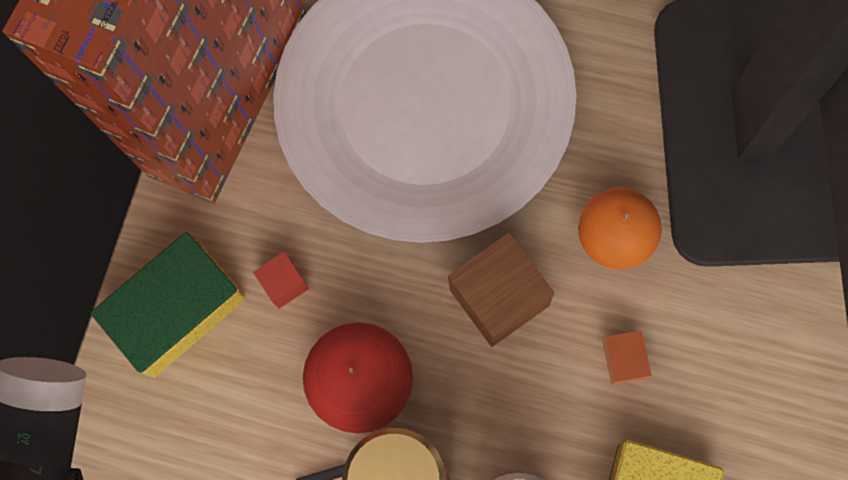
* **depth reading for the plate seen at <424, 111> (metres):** 0.861
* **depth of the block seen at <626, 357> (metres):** 0.789
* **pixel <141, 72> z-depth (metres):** 0.642
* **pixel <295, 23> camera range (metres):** 0.871
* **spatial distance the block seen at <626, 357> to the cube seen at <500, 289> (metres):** 0.108
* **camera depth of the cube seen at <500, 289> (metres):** 0.772
